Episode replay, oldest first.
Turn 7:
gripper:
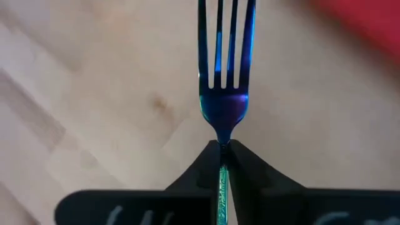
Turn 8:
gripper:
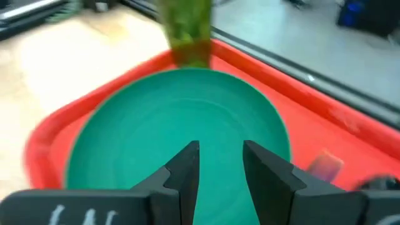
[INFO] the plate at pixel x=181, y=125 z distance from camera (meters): 0.282
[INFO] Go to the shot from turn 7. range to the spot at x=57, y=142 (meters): 0.180
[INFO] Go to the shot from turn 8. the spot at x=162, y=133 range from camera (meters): 0.277
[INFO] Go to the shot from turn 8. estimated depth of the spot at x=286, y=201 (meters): 0.062
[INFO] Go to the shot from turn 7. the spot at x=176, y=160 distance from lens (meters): 0.152
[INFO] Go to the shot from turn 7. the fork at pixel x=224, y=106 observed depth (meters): 0.101
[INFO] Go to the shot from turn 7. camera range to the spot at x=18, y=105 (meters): 0.187
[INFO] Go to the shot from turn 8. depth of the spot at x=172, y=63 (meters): 0.388
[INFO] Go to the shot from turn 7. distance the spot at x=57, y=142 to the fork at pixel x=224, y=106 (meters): 0.164
